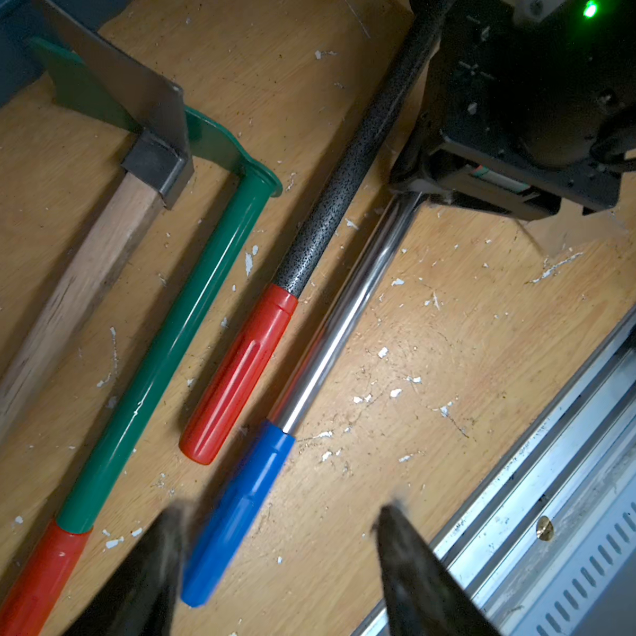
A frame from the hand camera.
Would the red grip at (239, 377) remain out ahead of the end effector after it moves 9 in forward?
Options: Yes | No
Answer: No
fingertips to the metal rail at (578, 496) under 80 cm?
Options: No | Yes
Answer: Yes
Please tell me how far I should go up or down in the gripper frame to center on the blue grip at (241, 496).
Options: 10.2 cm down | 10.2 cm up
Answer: 10.2 cm down
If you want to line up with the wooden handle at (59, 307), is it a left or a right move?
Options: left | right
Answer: left
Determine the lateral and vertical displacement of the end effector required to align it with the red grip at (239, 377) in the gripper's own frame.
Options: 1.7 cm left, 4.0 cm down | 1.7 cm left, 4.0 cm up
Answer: 1.7 cm left, 4.0 cm down
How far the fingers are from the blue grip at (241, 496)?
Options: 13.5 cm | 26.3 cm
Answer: 13.5 cm
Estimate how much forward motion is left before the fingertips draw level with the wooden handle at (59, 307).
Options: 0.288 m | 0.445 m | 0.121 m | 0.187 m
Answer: 0.121 m
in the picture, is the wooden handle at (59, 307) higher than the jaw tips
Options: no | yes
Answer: yes
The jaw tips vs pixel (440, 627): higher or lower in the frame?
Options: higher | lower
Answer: higher
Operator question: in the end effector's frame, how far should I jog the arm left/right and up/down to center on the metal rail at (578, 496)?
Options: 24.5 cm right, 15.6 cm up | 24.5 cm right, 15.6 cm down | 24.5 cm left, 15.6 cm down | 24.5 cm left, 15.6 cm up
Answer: 24.5 cm right, 15.6 cm down
